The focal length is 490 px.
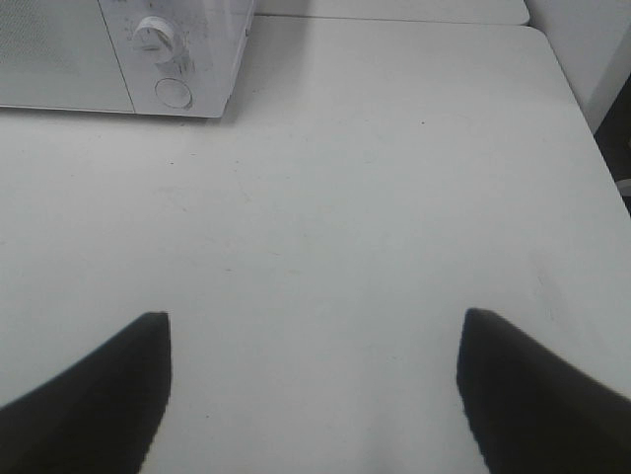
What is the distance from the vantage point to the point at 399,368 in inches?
14.43

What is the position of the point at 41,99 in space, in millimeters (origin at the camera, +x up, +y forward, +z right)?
(124, 519, -285)

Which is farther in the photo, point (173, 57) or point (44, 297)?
point (173, 57)

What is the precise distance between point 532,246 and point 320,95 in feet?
0.944

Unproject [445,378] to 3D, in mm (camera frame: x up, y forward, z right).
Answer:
(-117, 362, 95)

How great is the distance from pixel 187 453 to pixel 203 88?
331mm

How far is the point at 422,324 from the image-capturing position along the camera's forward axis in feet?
1.279

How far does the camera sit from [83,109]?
1.721 ft

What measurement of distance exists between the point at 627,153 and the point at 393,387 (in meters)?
1.295

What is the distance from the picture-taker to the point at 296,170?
1.635 feet

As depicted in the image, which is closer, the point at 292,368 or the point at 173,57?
the point at 292,368

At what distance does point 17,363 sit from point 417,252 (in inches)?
12.85

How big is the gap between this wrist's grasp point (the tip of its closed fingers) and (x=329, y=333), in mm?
270

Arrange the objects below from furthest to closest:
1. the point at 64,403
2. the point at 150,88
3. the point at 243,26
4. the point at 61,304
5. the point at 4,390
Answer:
the point at 243,26 → the point at 150,88 → the point at 61,304 → the point at 4,390 → the point at 64,403

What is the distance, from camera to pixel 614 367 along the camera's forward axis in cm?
37.1

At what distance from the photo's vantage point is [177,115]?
0.521 metres

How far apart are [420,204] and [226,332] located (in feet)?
0.710

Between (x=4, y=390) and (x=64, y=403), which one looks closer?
(x=64, y=403)

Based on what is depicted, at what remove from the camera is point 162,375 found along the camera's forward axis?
11.2 centimetres

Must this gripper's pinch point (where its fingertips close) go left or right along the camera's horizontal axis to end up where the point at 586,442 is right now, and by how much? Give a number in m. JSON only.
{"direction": "right", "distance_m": 0.039}

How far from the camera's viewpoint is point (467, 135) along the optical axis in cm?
53.8

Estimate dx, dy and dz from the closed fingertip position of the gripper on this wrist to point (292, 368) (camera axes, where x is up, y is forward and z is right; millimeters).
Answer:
(-80, 245, -17)

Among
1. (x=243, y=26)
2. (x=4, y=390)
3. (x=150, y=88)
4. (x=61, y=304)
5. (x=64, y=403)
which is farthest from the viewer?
(x=243, y=26)

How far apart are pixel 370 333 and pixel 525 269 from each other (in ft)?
0.499

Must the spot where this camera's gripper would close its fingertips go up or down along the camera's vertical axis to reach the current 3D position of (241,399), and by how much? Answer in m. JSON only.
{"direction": "down", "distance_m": 0.097}

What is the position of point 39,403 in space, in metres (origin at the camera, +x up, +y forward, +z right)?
(-0.029, 0.078, -0.043)

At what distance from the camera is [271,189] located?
1.578 feet
